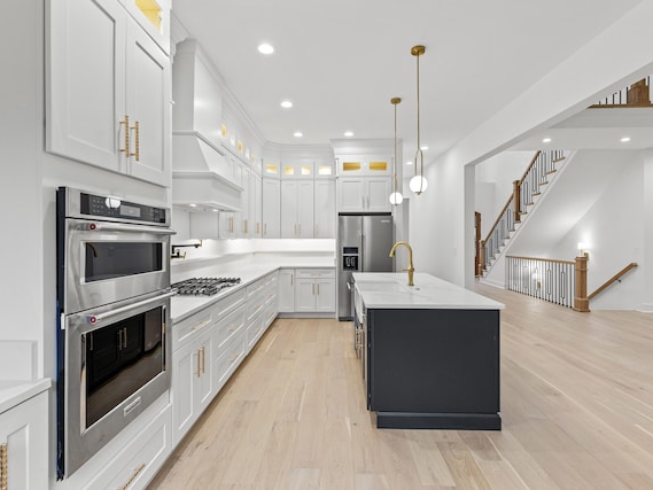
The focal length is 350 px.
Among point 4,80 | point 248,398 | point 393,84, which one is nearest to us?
point 4,80

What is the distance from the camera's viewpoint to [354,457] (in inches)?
86.1

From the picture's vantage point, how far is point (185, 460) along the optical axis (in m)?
2.16

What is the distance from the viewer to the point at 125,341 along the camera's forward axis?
1.59m

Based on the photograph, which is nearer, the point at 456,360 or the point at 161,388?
the point at 161,388

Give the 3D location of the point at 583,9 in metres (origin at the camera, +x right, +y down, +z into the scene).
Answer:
(1.94, -1.78, 2.66)

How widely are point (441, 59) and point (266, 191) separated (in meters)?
3.71

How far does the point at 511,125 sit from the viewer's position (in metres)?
4.46

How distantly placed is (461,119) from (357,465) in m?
4.73

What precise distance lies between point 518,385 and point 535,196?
5.62m

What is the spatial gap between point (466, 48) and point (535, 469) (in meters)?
3.31

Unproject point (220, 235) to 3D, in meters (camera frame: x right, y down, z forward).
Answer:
(-1.19, -0.10, 3.98)

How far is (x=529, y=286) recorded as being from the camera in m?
8.09

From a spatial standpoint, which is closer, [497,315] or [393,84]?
[497,315]

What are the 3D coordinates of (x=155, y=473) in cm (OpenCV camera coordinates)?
(-92, 123, 192)

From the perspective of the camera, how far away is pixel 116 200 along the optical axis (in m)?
1.46

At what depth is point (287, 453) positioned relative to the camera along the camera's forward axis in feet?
7.32

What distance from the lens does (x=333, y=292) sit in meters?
5.96

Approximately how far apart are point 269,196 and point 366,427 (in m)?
4.54

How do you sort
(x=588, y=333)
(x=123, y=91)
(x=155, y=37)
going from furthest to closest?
(x=588, y=333), (x=155, y=37), (x=123, y=91)

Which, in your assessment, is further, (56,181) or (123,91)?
(123,91)

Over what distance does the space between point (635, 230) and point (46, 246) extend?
8.26 meters

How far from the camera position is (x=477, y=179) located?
39.2ft
